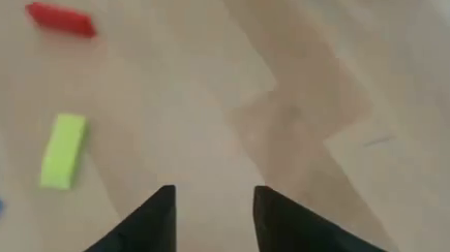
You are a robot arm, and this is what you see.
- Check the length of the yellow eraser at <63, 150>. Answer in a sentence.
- I make the yellow eraser at <63, 150> about 5.0 cm.
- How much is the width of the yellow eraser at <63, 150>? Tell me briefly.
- Best guess: 2.3 cm.
